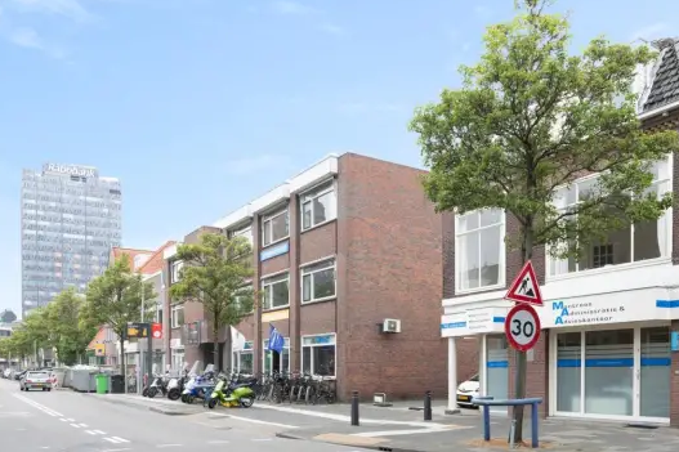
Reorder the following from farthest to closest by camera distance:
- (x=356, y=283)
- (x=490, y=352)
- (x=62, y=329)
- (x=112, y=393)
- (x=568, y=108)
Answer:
(x=62, y=329), (x=112, y=393), (x=356, y=283), (x=490, y=352), (x=568, y=108)

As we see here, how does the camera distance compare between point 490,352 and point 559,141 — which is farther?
point 490,352

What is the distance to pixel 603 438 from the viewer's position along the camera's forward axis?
14.5m

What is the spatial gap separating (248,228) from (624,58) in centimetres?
2624

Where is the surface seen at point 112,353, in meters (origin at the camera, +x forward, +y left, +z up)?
(67.94, 21.78, -12.25)

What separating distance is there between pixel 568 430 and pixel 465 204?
591cm

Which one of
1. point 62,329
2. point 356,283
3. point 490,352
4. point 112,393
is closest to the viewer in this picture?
point 490,352

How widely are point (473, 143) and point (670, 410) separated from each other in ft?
24.6

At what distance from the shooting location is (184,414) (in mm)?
23847

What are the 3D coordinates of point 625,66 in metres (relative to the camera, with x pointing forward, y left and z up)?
(13.83, -5.41, 3.02)

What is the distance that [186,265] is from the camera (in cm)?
3020

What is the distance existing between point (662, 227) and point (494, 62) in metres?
6.22

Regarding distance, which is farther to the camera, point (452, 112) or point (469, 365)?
point (469, 365)

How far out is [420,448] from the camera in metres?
13.3

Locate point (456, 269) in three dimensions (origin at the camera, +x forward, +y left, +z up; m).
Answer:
(22.91, -3.73, -1.40)

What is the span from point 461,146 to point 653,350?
22.9ft

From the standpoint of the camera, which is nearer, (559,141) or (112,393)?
(559,141)

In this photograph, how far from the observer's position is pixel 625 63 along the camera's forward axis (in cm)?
1381

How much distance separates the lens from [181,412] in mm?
23968

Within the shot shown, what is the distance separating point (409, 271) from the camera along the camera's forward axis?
1179 inches

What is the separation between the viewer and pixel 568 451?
1279 cm

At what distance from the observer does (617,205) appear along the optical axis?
13.9 m

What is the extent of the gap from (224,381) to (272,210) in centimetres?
1150
